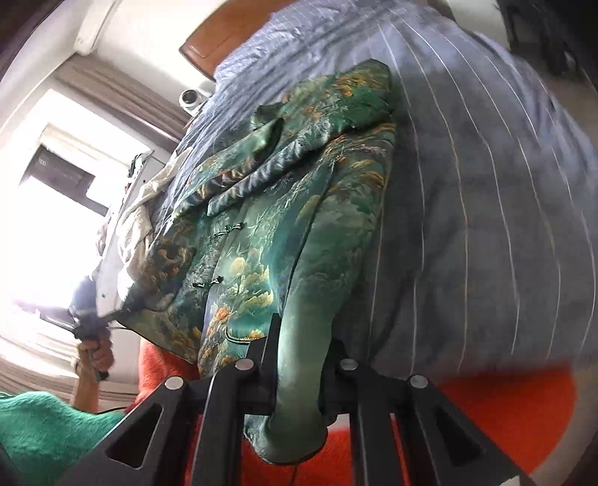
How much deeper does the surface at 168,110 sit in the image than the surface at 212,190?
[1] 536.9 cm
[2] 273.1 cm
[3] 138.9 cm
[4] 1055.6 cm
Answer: 3
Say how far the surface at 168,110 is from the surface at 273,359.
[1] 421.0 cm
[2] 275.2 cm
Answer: 2
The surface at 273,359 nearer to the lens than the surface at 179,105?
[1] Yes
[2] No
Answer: 1
